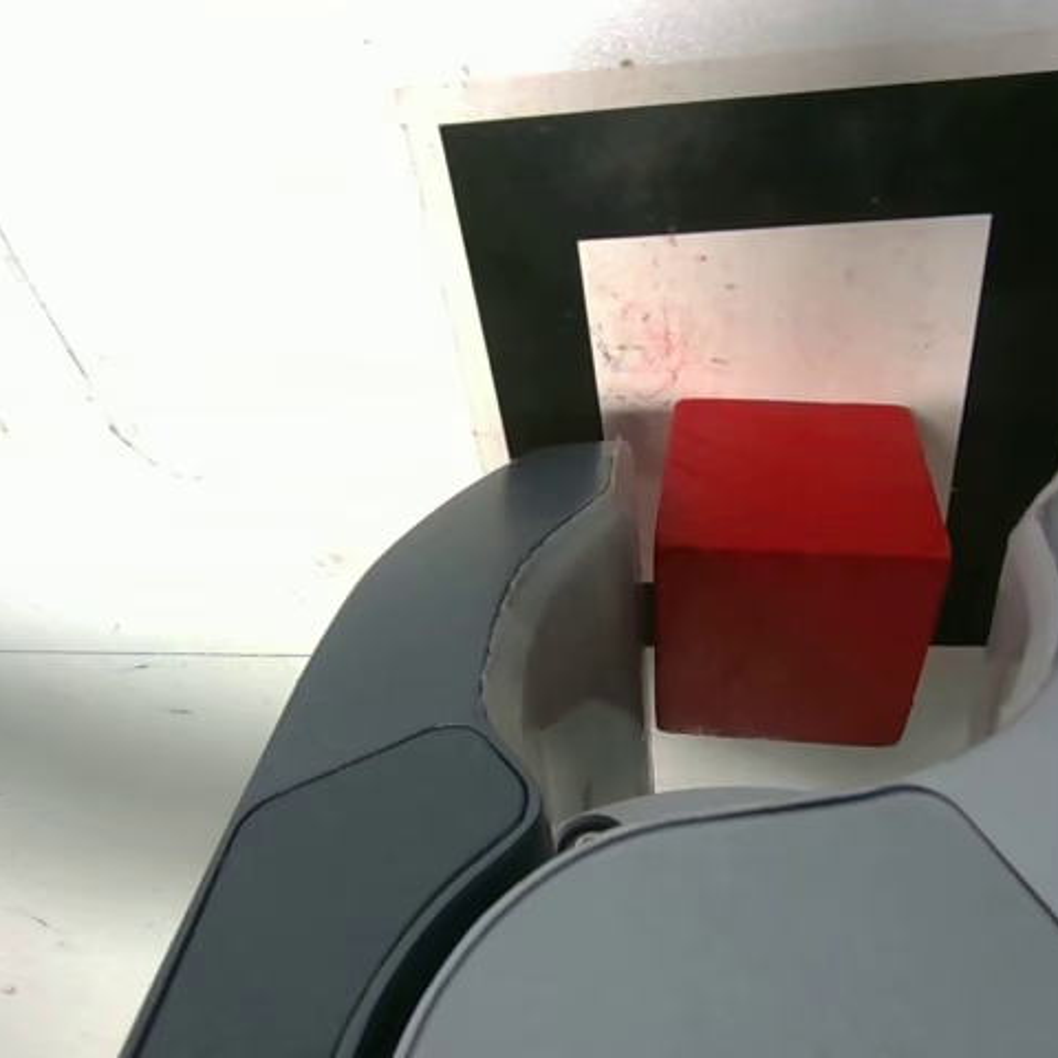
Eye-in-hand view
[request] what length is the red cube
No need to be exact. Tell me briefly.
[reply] I'd put the red cube at 54 millimeters.
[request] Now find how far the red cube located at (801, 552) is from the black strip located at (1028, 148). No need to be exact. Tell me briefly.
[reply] approx 65 millimeters
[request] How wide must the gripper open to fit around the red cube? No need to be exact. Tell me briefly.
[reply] Close to 38 millimeters.
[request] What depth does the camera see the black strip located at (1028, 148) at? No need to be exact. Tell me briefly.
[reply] Approximately 118 millimeters.
